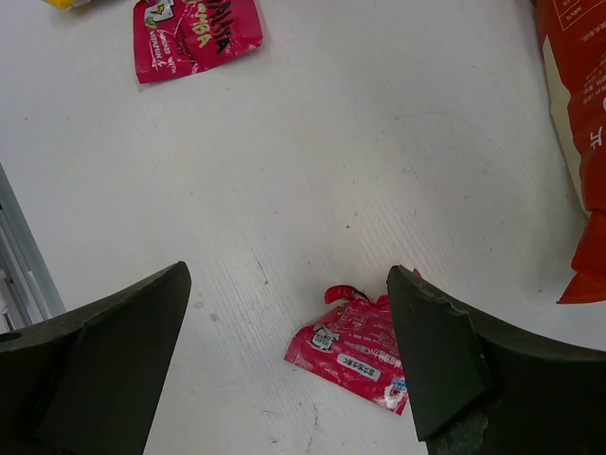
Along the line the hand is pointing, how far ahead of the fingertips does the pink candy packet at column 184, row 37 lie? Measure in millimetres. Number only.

217

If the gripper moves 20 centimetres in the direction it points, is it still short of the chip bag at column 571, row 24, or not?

Nope

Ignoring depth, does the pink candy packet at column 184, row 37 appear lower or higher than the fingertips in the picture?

Higher

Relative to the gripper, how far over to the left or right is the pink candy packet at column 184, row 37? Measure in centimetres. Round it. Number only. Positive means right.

-9

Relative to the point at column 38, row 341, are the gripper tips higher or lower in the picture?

Higher

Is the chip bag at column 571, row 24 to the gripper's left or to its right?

right

